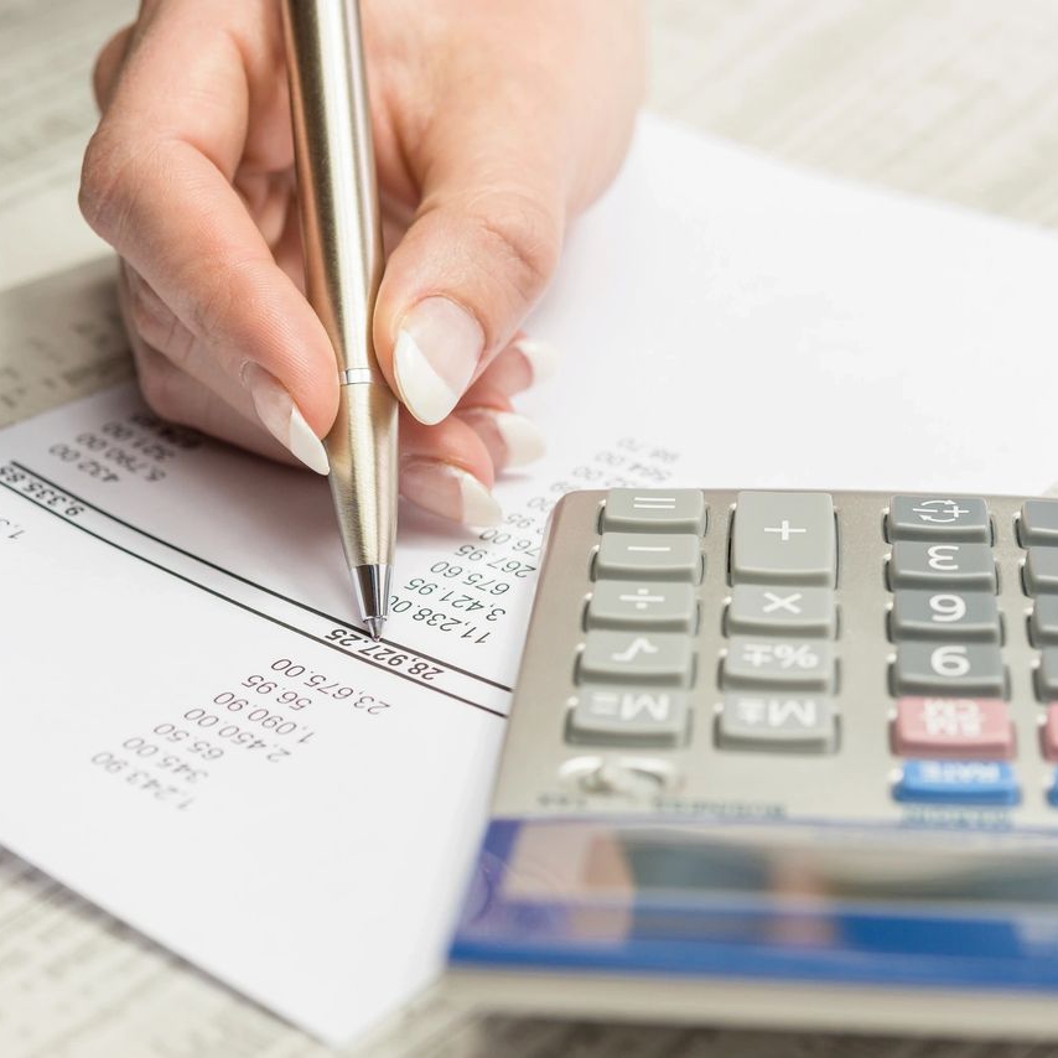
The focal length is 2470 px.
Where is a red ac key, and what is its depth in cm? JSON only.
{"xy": [954, 729], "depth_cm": 29.7}
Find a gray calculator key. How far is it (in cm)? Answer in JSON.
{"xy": [629, 717], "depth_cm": 30.0}
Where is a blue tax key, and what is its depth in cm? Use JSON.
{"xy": [958, 782], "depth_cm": 29.0}
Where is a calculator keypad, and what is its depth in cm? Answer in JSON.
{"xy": [953, 648], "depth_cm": 31.0}
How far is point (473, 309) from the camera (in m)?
0.36
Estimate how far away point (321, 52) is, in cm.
37.9
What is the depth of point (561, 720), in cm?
30.3
